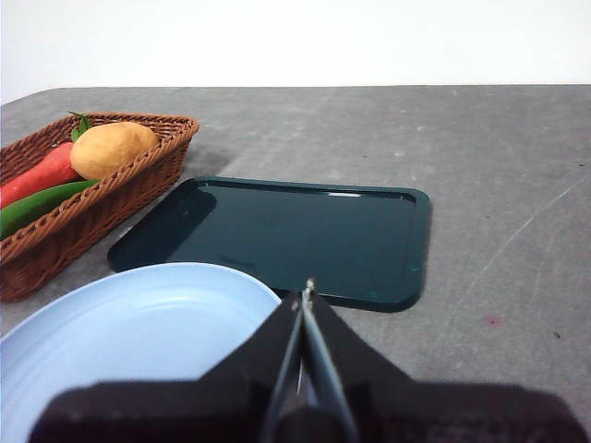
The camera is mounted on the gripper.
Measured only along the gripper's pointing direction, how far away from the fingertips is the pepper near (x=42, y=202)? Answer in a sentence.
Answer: The axial distance from the jaws to the pepper near (x=42, y=202) is 0.253 meters.
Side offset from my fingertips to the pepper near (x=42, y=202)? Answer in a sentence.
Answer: Compared with the fingertips, the pepper near (x=42, y=202) sits off to the side by 0.241 meters to the left.
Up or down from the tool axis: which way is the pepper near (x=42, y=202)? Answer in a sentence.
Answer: In the gripper frame, the vertical direction toward the pepper near (x=42, y=202) is down.
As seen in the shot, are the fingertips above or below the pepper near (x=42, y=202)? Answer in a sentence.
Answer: In the shot, the fingertips are below the pepper near (x=42, y=202).
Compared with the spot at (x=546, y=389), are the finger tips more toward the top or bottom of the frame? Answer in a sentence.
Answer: The finger tips are nearer the top of the frame than the spot at (x=546, y=389).
